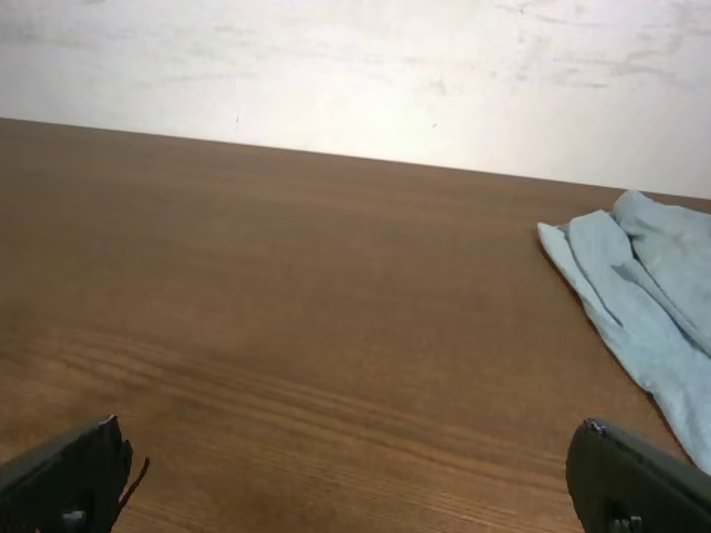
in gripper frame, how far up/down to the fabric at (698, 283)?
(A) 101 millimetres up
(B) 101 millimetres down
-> B
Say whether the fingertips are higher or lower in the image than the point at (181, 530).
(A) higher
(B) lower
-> A
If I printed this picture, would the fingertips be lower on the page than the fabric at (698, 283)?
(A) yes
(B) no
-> A
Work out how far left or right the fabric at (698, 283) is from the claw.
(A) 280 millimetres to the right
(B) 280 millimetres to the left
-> A
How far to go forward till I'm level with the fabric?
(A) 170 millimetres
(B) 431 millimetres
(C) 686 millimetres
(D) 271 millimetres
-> D
